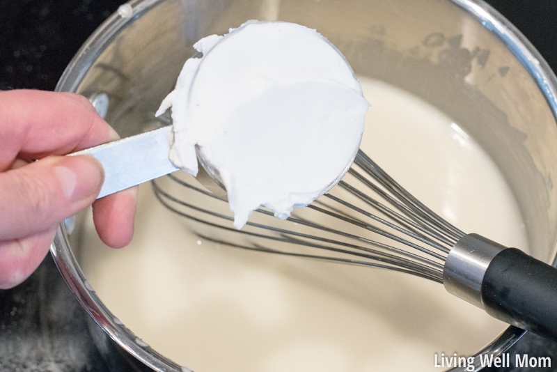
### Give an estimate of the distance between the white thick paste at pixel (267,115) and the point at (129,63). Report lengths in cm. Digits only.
11.0

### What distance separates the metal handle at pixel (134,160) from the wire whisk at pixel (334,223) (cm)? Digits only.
13.2

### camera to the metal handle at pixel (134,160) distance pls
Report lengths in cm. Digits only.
25.0

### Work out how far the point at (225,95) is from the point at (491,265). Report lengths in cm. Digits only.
10.6

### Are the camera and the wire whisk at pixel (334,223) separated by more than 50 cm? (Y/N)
N.

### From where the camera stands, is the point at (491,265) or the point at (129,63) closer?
point at (491,265)

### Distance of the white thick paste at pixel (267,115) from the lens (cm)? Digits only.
24.8

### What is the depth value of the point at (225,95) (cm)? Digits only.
24.7

